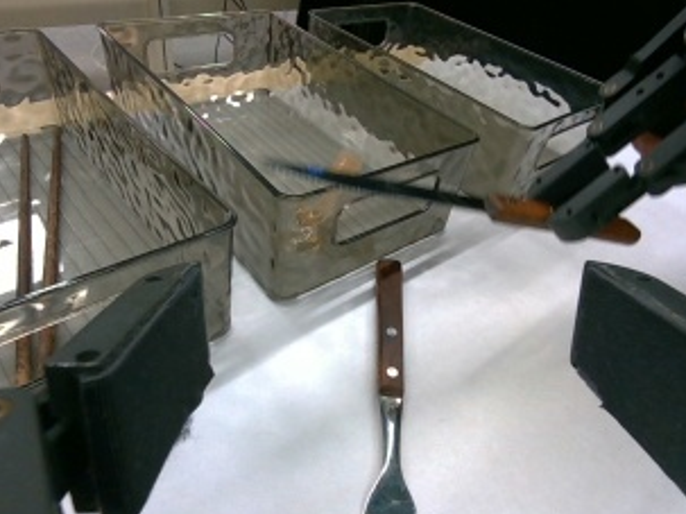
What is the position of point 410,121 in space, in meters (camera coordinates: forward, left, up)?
(0.357, -0.050, 0.099)

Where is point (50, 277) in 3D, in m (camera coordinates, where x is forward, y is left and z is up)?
(0.272, 0.161, -0.011)

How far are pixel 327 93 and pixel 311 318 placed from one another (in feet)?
0.741

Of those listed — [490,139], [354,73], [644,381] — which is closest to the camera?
[644,381]

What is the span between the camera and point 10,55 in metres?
0.348

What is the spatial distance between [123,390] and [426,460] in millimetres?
190

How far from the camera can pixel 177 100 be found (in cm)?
29.7

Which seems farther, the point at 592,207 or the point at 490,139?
the point at 490,139

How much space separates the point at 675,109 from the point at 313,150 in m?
0.266

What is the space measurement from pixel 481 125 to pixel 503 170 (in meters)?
0.038

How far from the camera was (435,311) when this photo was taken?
30.0cm

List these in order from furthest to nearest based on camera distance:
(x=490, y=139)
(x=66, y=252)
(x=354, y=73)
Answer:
(x=354, y=73) > (x=490, y=139) > (x=66, y=252)

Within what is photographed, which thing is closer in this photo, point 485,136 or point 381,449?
point 381,449

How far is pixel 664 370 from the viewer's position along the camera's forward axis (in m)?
0.072

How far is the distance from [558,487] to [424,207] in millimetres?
179

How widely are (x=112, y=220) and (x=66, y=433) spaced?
0.913 feet

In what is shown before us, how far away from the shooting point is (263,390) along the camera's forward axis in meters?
0.244

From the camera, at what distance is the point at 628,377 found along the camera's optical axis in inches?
3.13

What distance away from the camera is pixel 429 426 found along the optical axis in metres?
0.241

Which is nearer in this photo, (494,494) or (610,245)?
(494,494)

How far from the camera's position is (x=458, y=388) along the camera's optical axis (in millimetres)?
260

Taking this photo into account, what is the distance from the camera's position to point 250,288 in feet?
0.961

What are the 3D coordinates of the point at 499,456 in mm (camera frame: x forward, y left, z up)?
(234, -75, -96)
